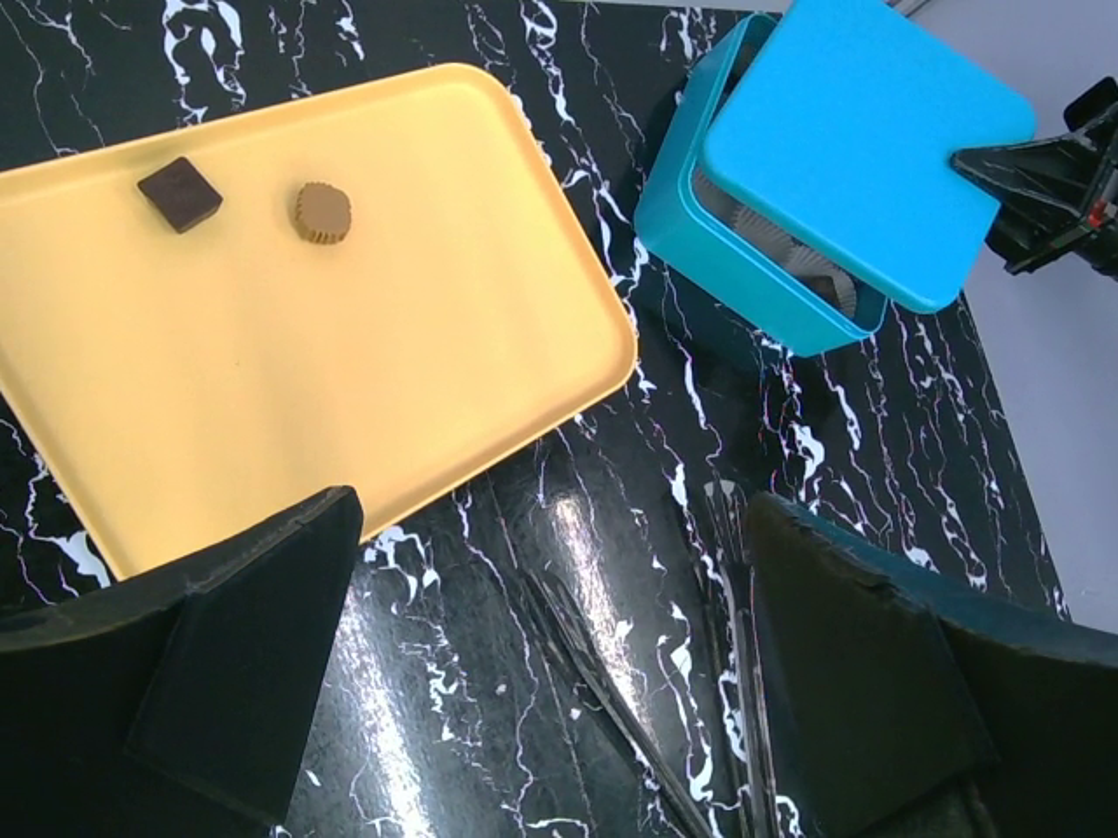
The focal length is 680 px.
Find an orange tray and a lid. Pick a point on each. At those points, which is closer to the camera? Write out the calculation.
Orange tray: at (212, 374), depth ≈ 33.0 cm
Lid: at (841, 126), depth ≈ 41.9 cm
Comparison: 33.0 < 41.9
Answer: orange tray
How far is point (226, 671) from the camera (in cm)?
9.2
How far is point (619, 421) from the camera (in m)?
0.435
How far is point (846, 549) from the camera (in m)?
0.107
